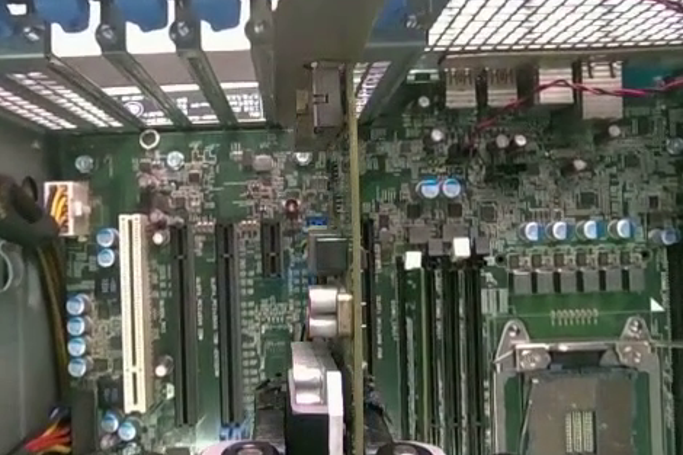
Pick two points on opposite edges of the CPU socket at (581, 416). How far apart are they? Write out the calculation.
Physical span ≈ 7.7 cm
Endpoints: (494, 420), (662, 414)
Apparent span = √((662 − 494)² + (420 − 414)²) = 168 px
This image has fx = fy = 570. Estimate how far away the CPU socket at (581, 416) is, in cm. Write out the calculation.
Depth = focal length × physical span / apparent span = 570 × 7.7 / 168 = 26.1 cm
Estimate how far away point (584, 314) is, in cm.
25.8
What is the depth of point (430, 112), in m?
0.258
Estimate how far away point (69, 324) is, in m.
0.253
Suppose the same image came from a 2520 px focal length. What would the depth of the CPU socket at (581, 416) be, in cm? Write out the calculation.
Depth = focal length × physical span / apparent span = 2520 × 7.7 / 168 = 115.5 cm
